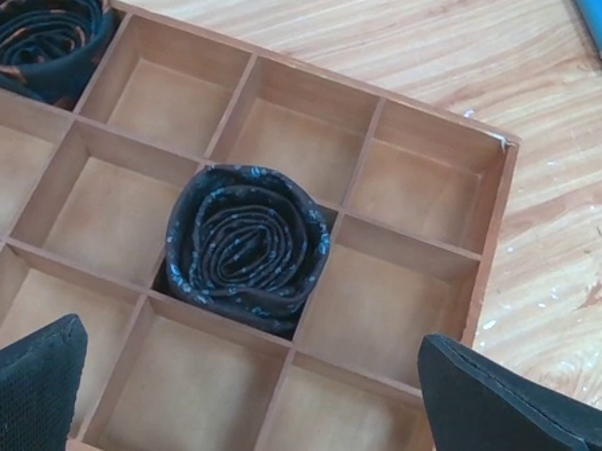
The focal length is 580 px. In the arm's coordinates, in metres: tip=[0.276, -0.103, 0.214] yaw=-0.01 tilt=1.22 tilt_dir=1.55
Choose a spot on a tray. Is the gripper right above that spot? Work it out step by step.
Tray: at (269, 423)
Where the gripper would land: (246, 416)
Gap right in the image ≈ 0.012 m
Gap up in the image ≈ -0.007 m
Image right, in the arm's axes = (cos(yaw), sin(yaw)) = (cos(-0.01), sin(-0.01)) = (1.000, -0.010)
Image up, in the arm's axes = (-sin(yaw), cos(yaw)) = (0.010, 1.000)
Move = gap right * image right + gap up * image up = 0.012 * (1.000, -0.010) + (-0.007) * (0.010, 1.000) = (0.012, -0.007) m
Target = tip + move = (0.276, -0.103) + (0.012, -0.007) = (0.288, -0.110) m
Length of the move = sqrt(0.012^2 + (-0.007)^2) = 0.014 m
Lined up (within 0.02 m)? 0.014 < 0.02, so yes
